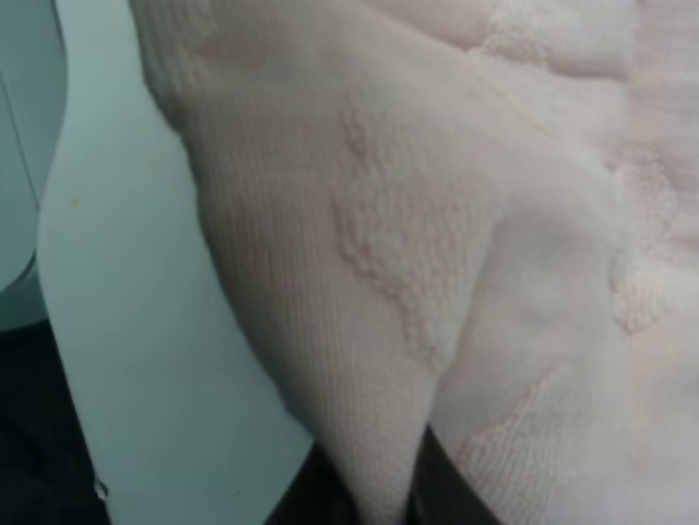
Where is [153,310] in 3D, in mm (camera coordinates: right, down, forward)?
(-58, 13, 197)

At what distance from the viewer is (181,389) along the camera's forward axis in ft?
0.658

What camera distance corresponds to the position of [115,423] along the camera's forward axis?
20.5 centimetres

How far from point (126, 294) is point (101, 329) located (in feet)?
0.045

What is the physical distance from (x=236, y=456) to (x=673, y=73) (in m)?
0.160

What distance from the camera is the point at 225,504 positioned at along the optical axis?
0.674 ft

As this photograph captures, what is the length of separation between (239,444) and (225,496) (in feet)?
0.058

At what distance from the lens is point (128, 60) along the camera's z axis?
0.602 feet

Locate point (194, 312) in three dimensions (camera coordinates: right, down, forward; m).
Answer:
(-0.046, 0.014, 0.195)

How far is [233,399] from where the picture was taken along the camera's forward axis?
19.9 centimetres

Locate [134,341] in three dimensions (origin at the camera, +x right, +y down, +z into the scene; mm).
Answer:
(-65, 23, 199)

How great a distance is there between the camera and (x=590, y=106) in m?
0.169

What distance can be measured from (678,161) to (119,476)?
0.184 meters

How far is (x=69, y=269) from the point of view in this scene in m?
0.198

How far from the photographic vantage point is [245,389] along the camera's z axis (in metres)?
0.198

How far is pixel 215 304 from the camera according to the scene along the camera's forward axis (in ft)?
0.638

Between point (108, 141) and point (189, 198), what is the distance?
0.090ft

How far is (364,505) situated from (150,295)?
0.419ft
